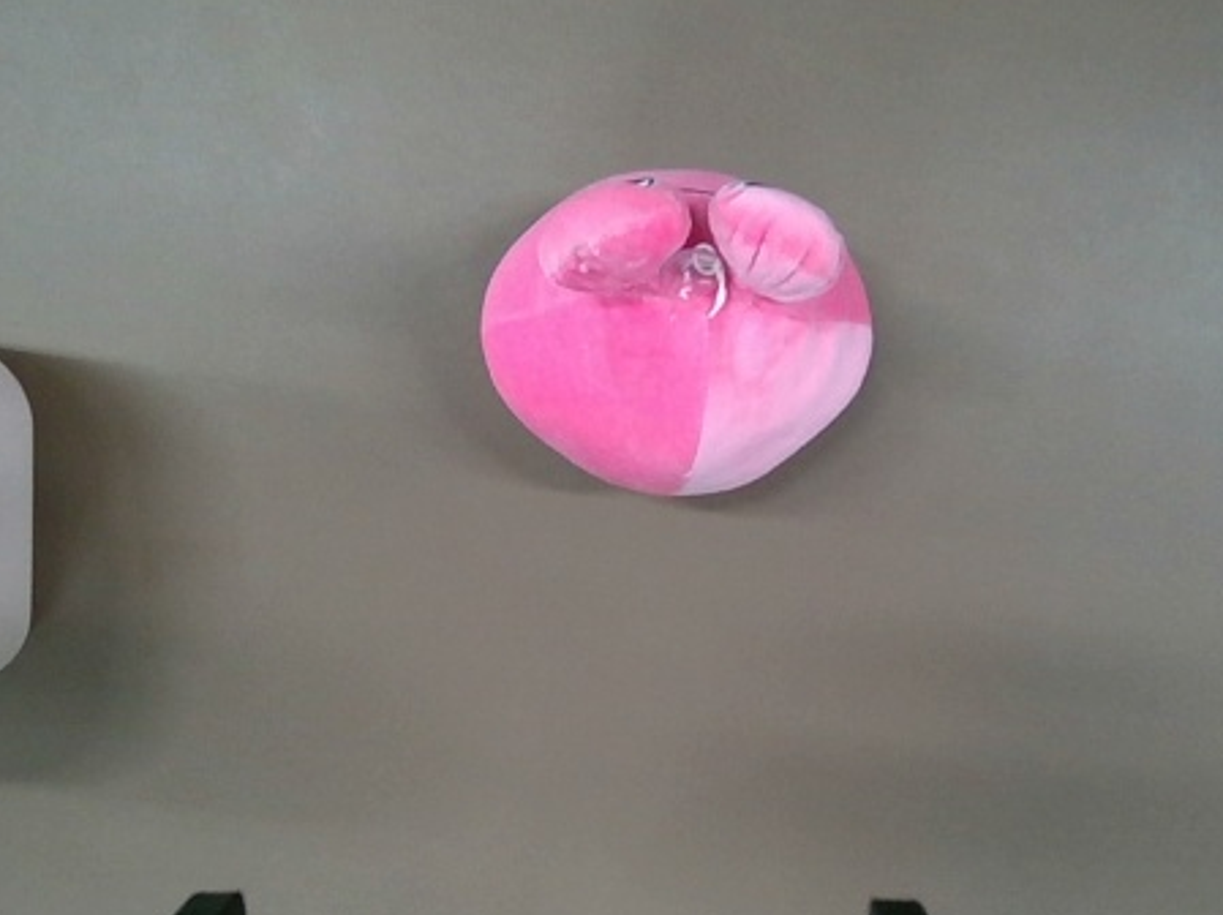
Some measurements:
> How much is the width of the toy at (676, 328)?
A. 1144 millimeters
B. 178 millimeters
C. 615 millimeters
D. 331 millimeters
B
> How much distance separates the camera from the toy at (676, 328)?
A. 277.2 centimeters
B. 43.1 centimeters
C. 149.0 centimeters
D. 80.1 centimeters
B
